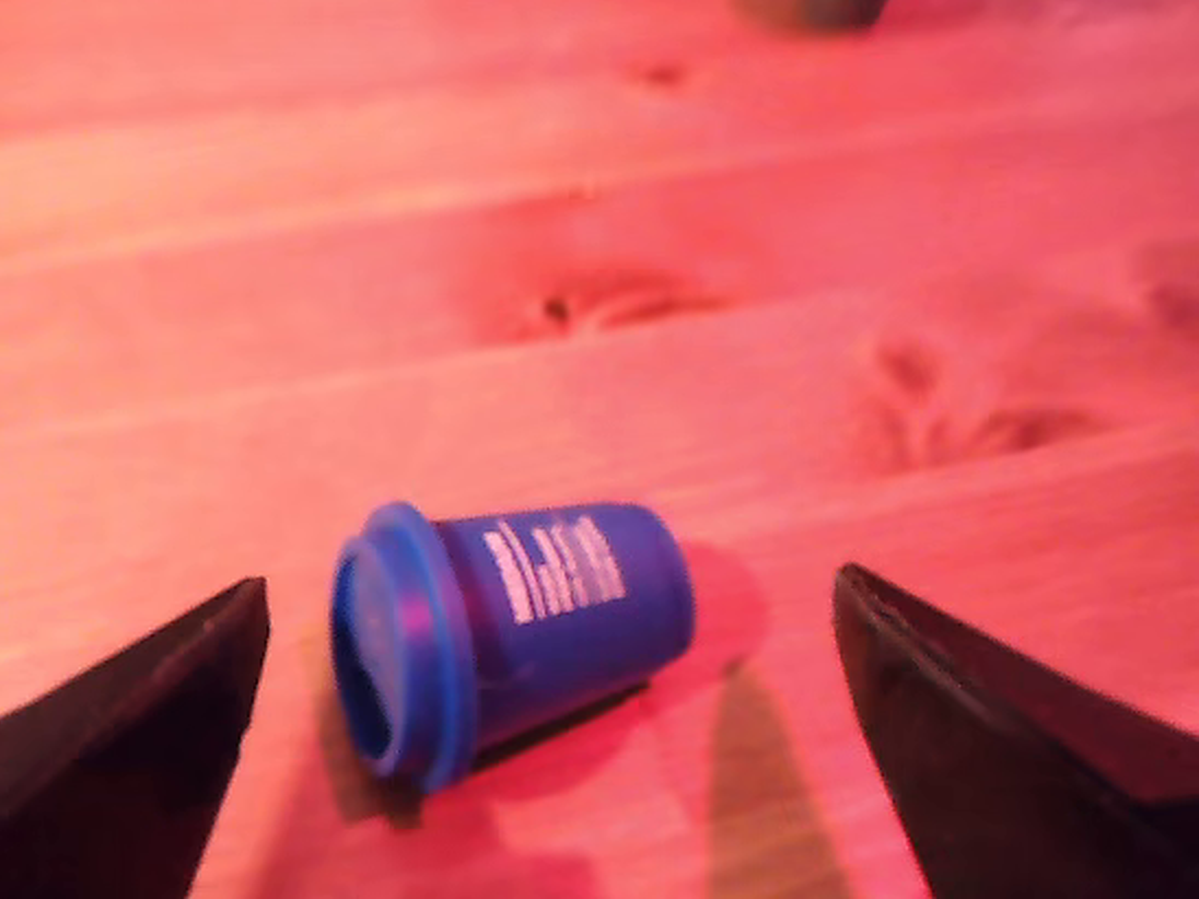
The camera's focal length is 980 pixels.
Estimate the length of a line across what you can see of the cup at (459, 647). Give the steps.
Physical span ~ 4.9 cm
Edges: (331, 647), (688, 647)
Span in pixels = 688 - 331 = 357 px
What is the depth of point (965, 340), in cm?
19.7
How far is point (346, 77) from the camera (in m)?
0.258
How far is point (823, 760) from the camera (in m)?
0.139
